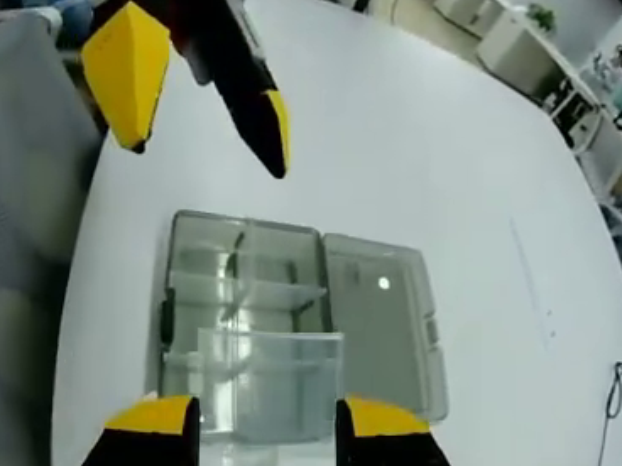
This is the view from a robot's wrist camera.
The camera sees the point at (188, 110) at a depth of 0.361 metres.
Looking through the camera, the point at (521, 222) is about 0.530 metres away.
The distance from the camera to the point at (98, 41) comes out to 0.091 metres.
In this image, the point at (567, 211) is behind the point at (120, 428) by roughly 0.585 metres.
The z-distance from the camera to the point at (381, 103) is 0.515 metres.
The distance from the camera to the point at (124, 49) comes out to 0.091 metres.
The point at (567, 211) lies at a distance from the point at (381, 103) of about 0.516 metres.
